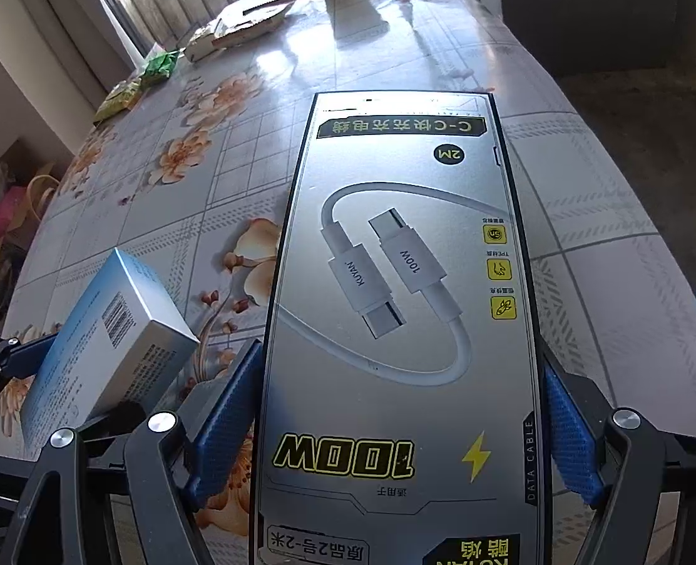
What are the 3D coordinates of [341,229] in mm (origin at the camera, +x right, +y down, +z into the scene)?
(-2, -17, 125)

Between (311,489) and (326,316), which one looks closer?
(311,489)

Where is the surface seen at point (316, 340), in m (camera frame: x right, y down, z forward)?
(-0.009, 0.017, 0.109)

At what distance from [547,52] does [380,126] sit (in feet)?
3.161

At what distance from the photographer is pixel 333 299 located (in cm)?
11.4

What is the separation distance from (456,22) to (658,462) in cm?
35.1

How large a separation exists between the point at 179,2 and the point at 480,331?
2.582 m

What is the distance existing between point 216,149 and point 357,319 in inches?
9.55

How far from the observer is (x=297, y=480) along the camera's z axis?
0.091 meters

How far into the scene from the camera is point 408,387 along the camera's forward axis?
3.84 inches

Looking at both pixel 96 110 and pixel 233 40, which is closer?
pixel 233 40

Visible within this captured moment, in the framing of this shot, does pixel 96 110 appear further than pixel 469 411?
Yes

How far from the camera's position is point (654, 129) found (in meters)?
0.652

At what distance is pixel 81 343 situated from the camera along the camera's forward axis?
5.98 inches

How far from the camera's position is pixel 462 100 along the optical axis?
0.480 feet

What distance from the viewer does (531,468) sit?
8.0 cm

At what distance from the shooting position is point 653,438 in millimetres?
57

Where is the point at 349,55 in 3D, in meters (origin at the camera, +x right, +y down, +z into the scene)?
(-0.004, -0.200, 0.297)

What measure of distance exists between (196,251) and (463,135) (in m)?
0.178

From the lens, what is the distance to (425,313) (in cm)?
10.6

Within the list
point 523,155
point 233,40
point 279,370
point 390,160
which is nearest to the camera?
point 279,370

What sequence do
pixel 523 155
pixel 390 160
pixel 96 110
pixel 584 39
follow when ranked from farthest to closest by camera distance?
pixel 96 110, pixel 584 39, pixel 523 155, pixel 390 160
